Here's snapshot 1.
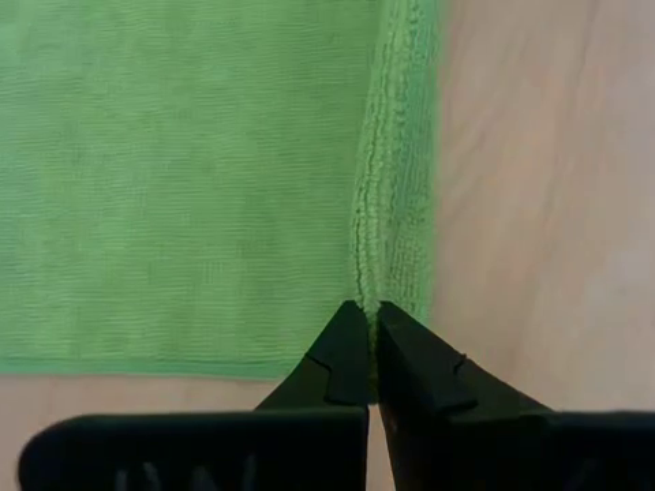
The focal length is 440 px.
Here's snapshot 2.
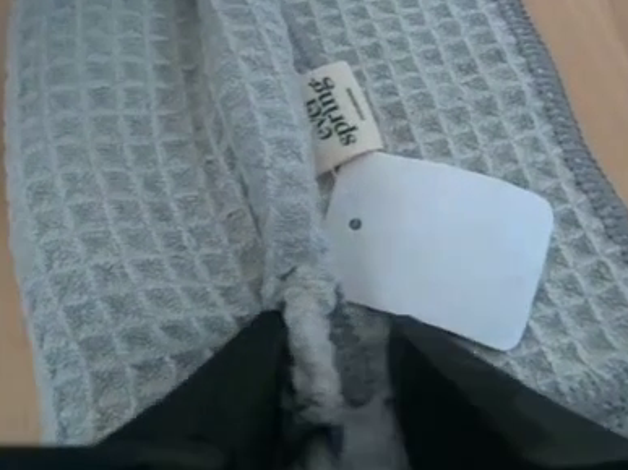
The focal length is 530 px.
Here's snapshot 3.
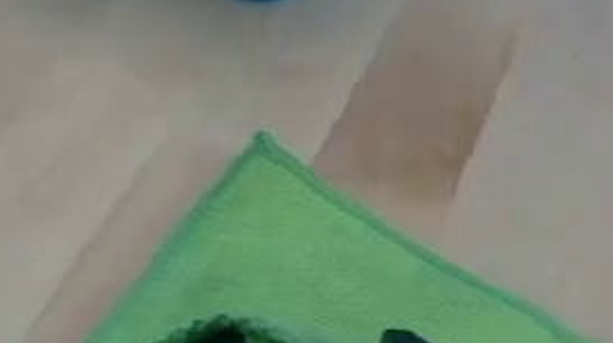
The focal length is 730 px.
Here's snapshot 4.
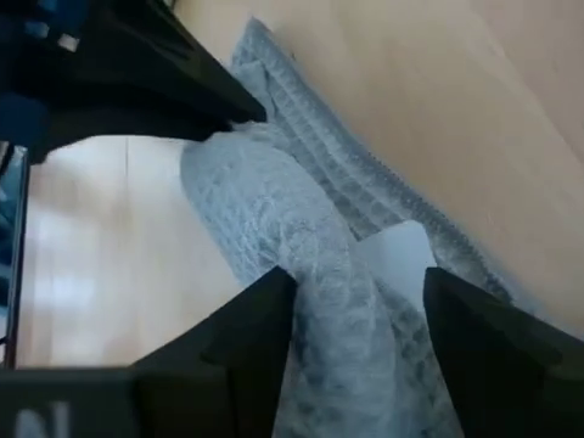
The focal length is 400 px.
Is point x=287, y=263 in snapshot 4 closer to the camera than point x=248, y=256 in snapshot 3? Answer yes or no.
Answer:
yes
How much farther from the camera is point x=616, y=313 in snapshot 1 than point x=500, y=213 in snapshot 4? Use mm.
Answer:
26
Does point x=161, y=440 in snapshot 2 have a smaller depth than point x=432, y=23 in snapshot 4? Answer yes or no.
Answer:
yes
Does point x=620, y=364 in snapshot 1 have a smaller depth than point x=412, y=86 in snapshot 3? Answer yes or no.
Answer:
yes
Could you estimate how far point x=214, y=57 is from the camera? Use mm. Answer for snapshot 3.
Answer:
263
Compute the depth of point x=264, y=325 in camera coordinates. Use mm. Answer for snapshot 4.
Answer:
75
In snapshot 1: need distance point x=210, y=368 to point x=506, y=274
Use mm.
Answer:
98
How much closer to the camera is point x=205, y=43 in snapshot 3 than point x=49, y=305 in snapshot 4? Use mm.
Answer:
128
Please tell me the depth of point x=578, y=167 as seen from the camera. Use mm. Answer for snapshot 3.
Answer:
271
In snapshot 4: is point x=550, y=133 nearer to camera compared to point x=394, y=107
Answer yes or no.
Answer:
yes
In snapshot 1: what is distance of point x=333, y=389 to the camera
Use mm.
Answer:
64
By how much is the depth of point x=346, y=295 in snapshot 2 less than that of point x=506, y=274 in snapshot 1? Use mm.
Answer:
21
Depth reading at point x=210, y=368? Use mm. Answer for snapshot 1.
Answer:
139
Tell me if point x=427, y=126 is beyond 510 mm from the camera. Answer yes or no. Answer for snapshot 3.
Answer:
no
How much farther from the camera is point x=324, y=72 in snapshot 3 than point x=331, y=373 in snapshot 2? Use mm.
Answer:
166
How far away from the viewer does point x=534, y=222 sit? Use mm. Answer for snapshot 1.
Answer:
142
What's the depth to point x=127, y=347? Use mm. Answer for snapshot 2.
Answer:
109
